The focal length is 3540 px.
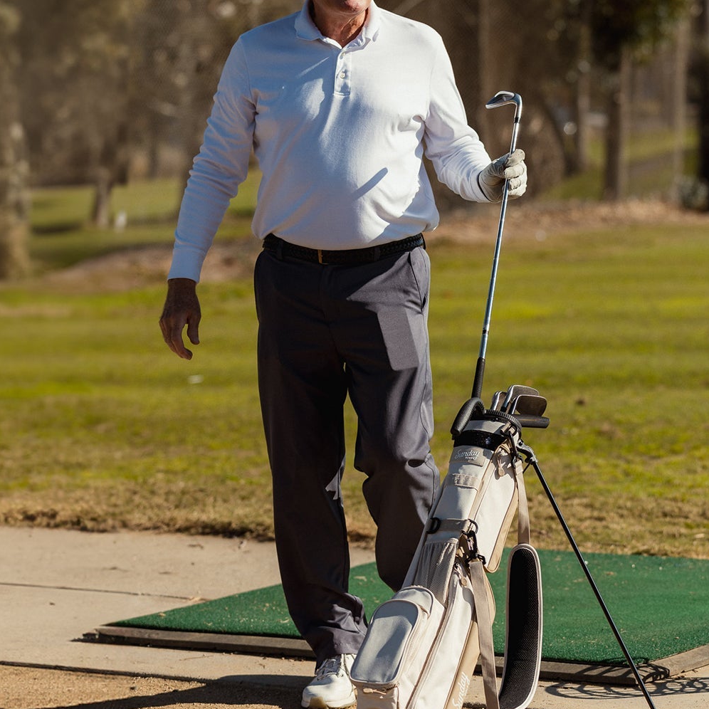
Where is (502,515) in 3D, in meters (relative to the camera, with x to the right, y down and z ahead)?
(0.37, 0.41, 8.99)

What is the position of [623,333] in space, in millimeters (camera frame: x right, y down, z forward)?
(2275, -178, 29975)

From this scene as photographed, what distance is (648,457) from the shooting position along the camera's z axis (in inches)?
751

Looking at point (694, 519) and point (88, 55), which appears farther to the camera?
point (88, 55)

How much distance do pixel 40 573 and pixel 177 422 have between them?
8.69 m

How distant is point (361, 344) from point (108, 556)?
16.9 ft

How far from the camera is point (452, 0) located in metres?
46.7

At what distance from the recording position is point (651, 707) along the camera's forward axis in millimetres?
8994

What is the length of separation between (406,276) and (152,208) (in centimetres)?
3042

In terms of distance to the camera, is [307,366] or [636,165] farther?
[636,165]

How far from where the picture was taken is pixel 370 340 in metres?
9.74

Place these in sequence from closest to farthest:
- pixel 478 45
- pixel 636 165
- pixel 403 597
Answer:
pixel 403 597, pixel 478 45, pixel 636 165

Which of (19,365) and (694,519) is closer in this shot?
(694,519)

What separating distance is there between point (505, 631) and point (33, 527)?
5719mm

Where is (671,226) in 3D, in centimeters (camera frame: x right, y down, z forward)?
(468, -189, 5228)

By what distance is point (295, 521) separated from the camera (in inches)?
400

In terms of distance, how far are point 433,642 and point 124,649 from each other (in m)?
3.31

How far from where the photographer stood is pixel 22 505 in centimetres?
1720

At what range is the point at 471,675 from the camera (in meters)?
9.75

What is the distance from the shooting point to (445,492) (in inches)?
347

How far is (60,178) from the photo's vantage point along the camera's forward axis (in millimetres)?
39178

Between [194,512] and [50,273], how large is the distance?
23.1 metres

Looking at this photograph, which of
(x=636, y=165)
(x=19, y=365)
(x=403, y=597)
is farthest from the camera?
(x=636, y=165)
